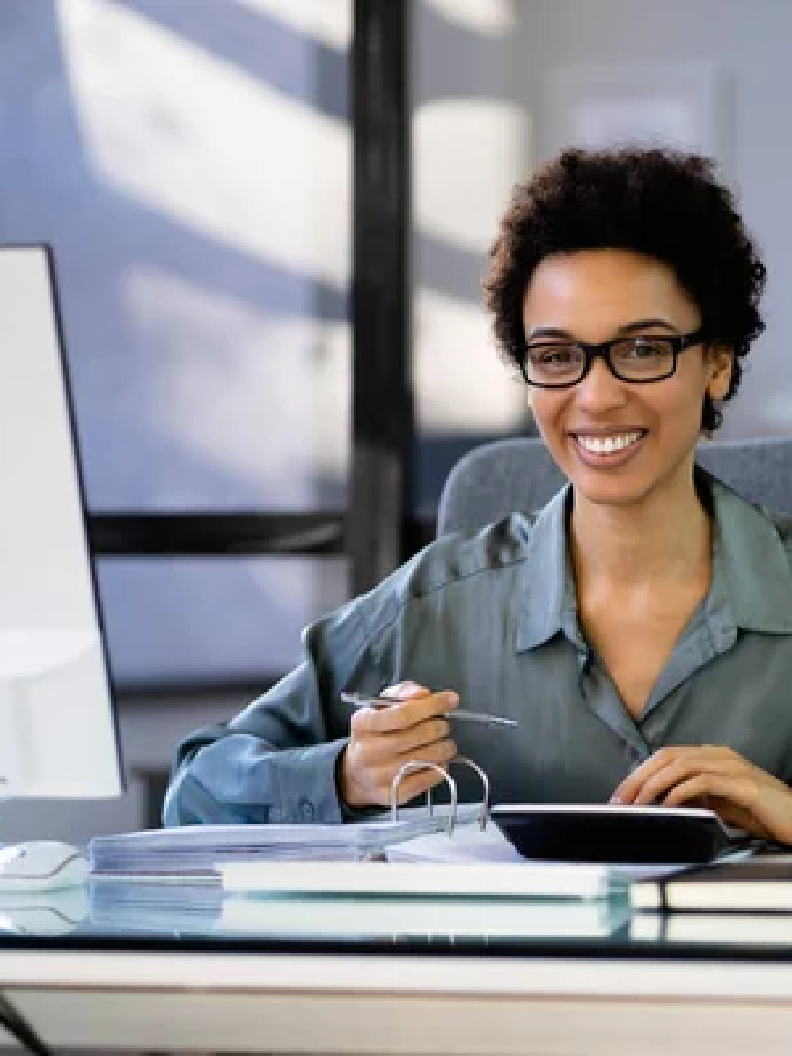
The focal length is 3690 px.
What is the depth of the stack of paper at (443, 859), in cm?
221.4
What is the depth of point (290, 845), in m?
2.39
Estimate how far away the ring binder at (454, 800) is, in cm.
256.4
